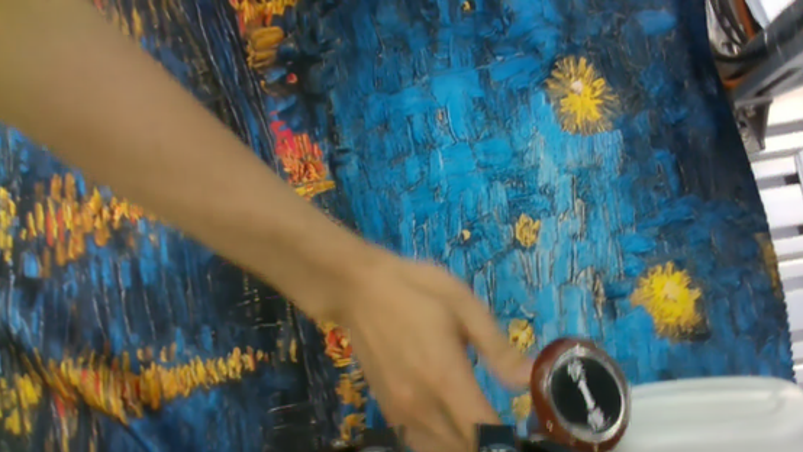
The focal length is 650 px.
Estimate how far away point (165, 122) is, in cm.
30.5
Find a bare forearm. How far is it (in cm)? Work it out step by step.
Location: (76, 87)
Edge pixels: (132, 198), (195, 101)
Apparent span = √((195 - 132)² + (198 - 101)²) = 116 px
Actual span ≈ 5.6 cm
Distance = focal length × actual span / apparent span = 650 × 5.6 / 116 = 31.4 cm
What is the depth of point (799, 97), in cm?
51.2
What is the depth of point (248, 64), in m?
0.529
